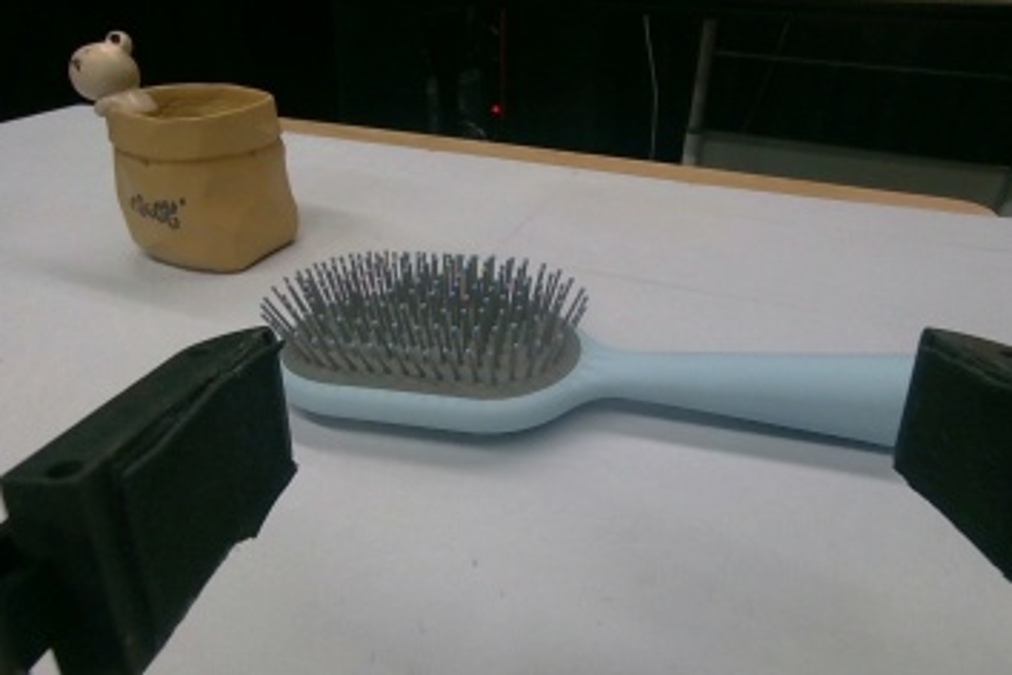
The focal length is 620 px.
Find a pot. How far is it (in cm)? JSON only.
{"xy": [204, 175], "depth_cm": 28.6}
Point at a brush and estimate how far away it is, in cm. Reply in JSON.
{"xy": [578, 364], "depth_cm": 21.6}
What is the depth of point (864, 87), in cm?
156.3
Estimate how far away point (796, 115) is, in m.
1.633
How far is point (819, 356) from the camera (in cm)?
21.0
